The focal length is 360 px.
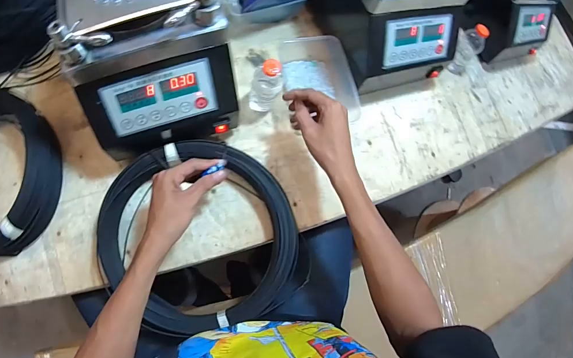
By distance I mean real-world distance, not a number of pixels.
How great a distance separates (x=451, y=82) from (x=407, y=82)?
115mm

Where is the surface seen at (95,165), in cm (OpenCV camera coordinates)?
(-33.4, -2.1, 56.0)

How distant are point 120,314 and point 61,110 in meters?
0.406

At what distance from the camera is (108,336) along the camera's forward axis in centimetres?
36.5

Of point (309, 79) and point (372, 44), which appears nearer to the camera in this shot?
point (372, 44)

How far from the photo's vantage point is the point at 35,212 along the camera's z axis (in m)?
0.462

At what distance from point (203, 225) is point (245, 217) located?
72 millimetres

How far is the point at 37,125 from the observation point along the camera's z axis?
0.479m

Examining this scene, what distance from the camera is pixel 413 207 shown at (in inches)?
57.48

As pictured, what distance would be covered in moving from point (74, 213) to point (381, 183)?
0.554 meters

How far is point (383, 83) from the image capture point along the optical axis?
0.683 m

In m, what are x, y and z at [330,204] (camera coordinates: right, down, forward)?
(0.077, 0.044, 0.618)

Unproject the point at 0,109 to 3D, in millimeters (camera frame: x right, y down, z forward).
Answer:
(-500, -118, 467)

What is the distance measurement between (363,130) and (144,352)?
56.2 cm

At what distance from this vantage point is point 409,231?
4.946ft

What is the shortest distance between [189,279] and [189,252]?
1.044 feet

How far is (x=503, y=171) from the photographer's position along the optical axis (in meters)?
1.567

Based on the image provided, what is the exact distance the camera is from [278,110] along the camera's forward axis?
63.8 cm

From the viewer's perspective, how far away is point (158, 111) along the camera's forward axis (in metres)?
0.471

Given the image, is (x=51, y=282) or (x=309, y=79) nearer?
(x=51, y=282)
